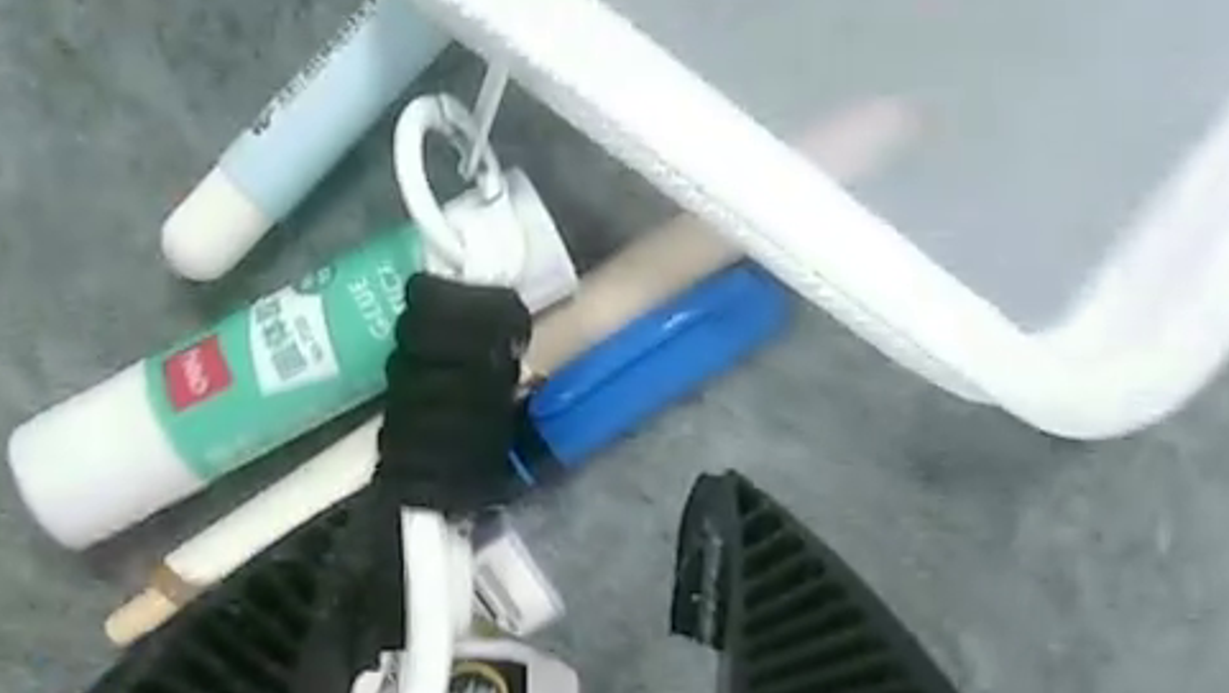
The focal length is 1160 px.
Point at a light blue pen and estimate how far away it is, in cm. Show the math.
Position in the image: (387, 42)
Endpoints: (264, 108), (329, 170)
Size in pixels = √((329 − 264)² + (170 − 108)²) = 90 px
Physical size ≈ 1.2 cm
Distance = focal length × physical size / size in pixels = 1160 × 1.2 / 90 = 15.5 cm
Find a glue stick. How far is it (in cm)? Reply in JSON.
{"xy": [118, 451], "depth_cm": 16.2}
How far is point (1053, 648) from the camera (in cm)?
19.2
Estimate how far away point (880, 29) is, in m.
0.168
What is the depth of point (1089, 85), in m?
0.172
